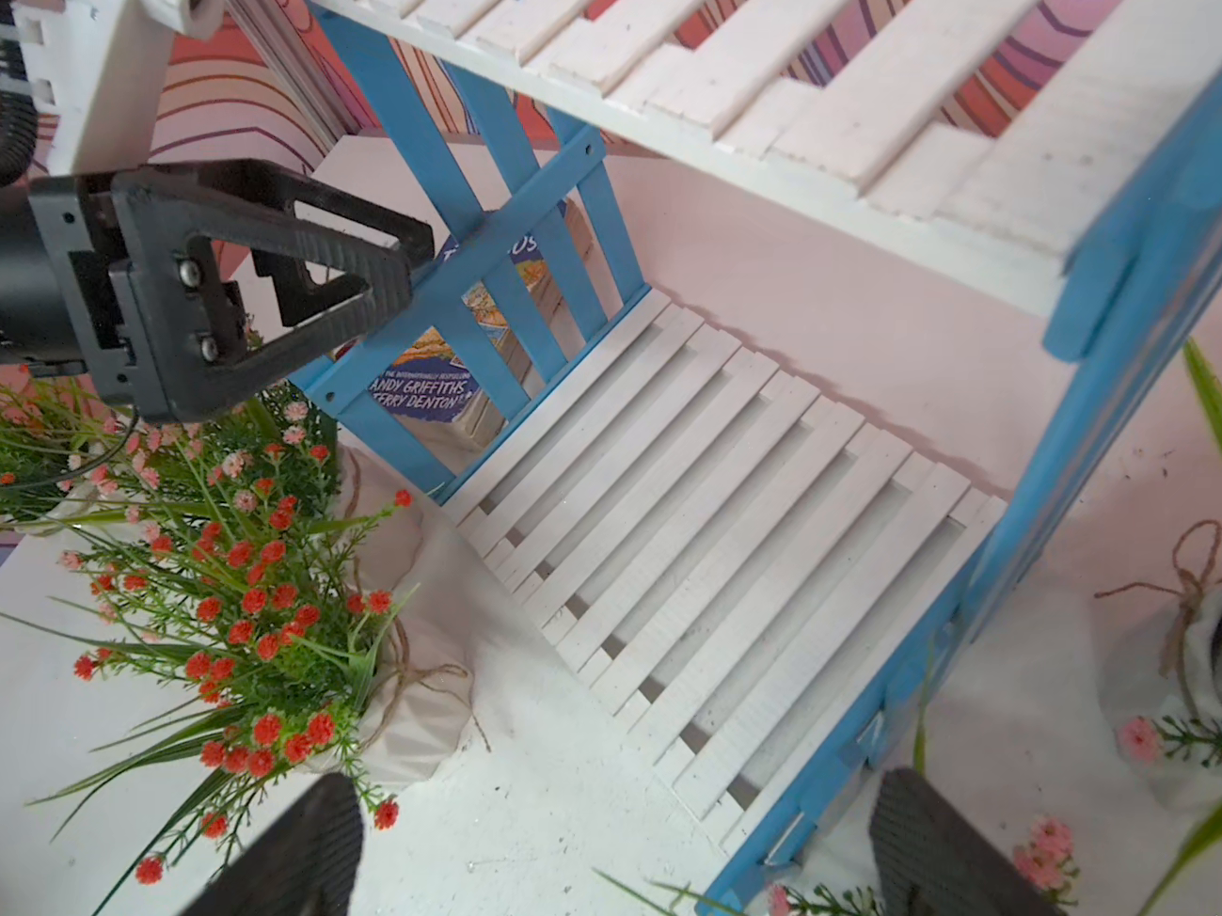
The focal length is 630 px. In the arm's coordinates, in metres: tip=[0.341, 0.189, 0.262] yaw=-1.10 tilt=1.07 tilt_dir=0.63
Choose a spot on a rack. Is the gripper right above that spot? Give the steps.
Rack: at (756, 569)
Going straight down, the gripper lands at: (765, 864)
Offset right in the picture ≈ 0.010 m
Offset up in the picture ≈ 0.131 m
Picture right, in the arm's axes = (cos(yaw), sin(yaw)) = (cos(-1.10), sin(-1.10)) = (0.454, -0.891)
Picture up, in the arm's axes = (-sin(yaw), cos(yaw)) = (0.891, 0.454)
Move = offset right × picture right + offset up × picture up = 0.010 × (0.454, -0.891) + 0.131 × (0.891, 0.454) = (0.121, 0.051) m
Goal = tip + move = (0.341, 0.189) + (0.121, 0.051) = (0.462, 0.240) m
Length of the move = √(0.121² + 0.051²) = 0.131 m
Lined up (within 0.02 m)? 0.131 ≥ 0.02, so no
